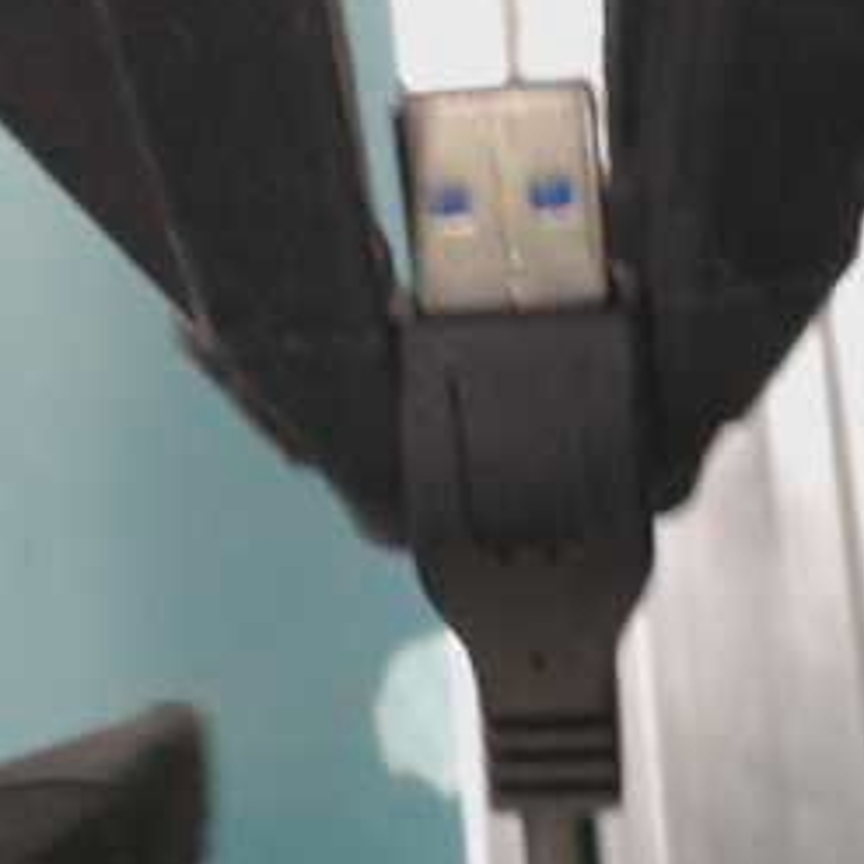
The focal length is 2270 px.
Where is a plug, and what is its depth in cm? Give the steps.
Pixel: (512, 232)
Edge pixels: (406, 208), (604, 188)
Size in the image = sqrt((604 - 406)**2 + (208 - 188)**2) = 199 px
Physical size ~ 1.3 cm
Distance = focal length * physical size / size in the image = 2270 * 1.3 / 199 = 14.8 cm
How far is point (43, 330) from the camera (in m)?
0.262
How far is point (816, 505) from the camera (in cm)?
24.1
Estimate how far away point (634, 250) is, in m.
0.142
